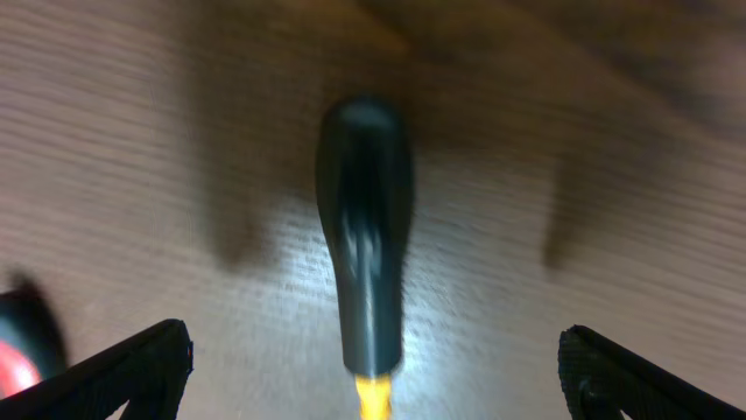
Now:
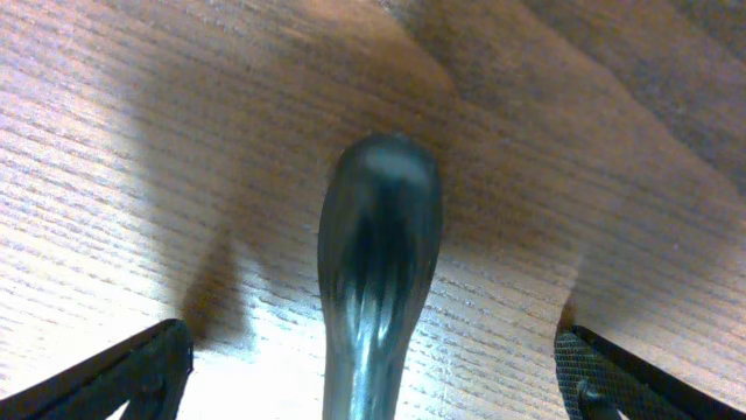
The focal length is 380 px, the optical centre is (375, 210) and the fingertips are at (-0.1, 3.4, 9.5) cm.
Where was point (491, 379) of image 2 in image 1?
[488, 304]
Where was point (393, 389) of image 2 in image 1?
[397, 309]
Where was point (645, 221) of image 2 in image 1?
[598, 144]
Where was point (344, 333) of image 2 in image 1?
[346, 264]
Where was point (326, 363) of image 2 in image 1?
[337, 291]
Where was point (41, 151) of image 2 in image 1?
[98, 122]
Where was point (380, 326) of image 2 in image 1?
[374, 255]
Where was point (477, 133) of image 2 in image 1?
[436, 86]
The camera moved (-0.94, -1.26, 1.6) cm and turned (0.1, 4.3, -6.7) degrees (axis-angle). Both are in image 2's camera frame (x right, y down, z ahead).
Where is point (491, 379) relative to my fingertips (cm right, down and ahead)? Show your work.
Match in image 1: (488, 304)
Lens distortion: small
With the camera's turn undone = (488, 304) rotated by (-0.1, -4.3, 6.7) degrees = (446, 314)
Disparity in y = 314 - 379 = -65 px
Pixels from centre = 314 - 210 = 104 px
Depth = (focal length * move down - pixels from centre * move ahead) / disparity = (380 * (-1.26) - 104 * 1.6) / (-65) = (-478.8 - 166.4) / (-65) = -645.2 / (-65) = 9.9 cm
Right of the camera = (x - centre x) * depth / focal length = (491 - 375) * 9.9 / 380 = 3.0 cm
Down from the camera = (y - centre y) * depth / focal length = (379 - 210) * 9.9 / 380 = 4.4 cm
From the fingertips = (right, down, depth) - fingertips = (3.0, 4.4, 9.9) - (-0.1, 3.4, 9.5) = (3.1, 1.0, 0.4) cm
Is that point where the fingertips would close? maybe
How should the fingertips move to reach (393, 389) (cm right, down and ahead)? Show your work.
Match in image 1: (397, 309)
Lens distortion: small
With the camera's turn undone = (397, 309) rotated by (-0.1, -4.3, 6.7) degrees = (357, 310)
Disparity in y = 310 - 389 = -79 px
Pixels from centre = 310 - 210 = 100 px
Depth = (focal length * move down - pixels from centre * move ahead) / disparity = (380 * (-1.26) - 100 * 1.6) / (-79) = (-478.8 - 160) / (-79) = -638.8 / (-79) = 8.1 cm
Right of the camera = (x - centre x) * depth / focal length = (393 - 375) * 8.1 / 380 = 0.4 cm
Down from the camera = (y - centre y) * depth / focal length = (389 - 210) * 8.1 / 380 = 3.8 cm
From the fingertips = (right, down, depth) - fingertips = (0.4, 3.8, 8.1) - (-0.1, 3.4, 9.5) = (0.5, 0.4, -1.4) cm
Is that point where the fingertips would close? yes
